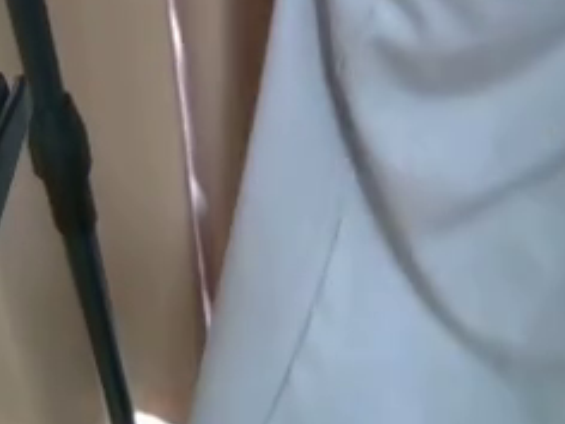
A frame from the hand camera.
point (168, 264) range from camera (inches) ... 33
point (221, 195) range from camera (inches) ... 31
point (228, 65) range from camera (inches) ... 27
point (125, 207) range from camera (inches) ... 30
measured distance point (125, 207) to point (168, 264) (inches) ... 4
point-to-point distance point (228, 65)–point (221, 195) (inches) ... 6
